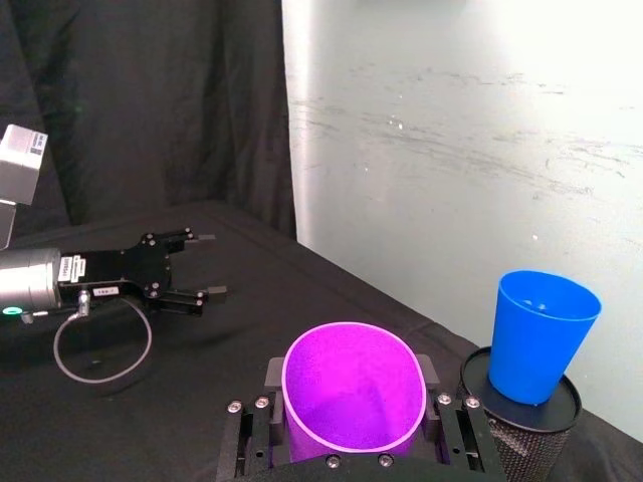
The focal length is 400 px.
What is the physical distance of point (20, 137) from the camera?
10.80 inches

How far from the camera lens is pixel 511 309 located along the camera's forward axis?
10.17 inches

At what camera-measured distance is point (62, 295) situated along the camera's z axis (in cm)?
36.4

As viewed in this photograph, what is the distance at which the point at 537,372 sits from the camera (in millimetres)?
264

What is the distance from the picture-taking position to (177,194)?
902 mm

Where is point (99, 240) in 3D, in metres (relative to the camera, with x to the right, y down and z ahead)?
(-0.408, -0.002, 0.726)

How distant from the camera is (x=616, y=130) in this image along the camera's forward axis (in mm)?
562

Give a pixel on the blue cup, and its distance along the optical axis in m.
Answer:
(539, 332), 0.248 m

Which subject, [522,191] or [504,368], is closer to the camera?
[504,368]

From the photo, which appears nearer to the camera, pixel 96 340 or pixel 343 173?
pixel 96 340

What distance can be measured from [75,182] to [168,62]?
12.05 inches

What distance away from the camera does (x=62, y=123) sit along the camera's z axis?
745 millimetres

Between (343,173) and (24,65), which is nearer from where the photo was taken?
(24,65)

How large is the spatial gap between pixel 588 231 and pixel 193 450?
25.14 inches

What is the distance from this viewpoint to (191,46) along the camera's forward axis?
814 millimetres

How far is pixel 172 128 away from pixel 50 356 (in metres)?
0.55

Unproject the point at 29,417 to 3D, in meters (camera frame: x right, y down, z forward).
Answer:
(-0.273, 0.165, 0.367)

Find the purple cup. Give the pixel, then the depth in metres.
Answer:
[352, 391], 0.171 metres

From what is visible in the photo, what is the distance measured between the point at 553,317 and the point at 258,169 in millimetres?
885
